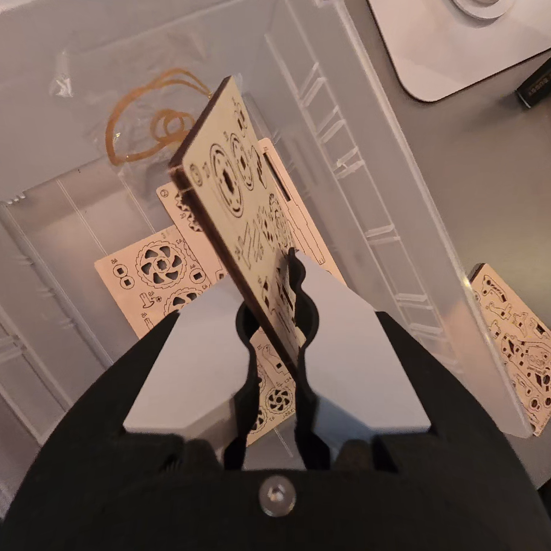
| lens-to-pixel 416,438 distance | 6.0cm |
| estimated 3D distance, pixel 140,434 to pixel 41,328 | 15.2cm |
| depth to pixel 477,516 | 4.8cm |
| lens-to-pixel 26,256 distance | 19.5cm |
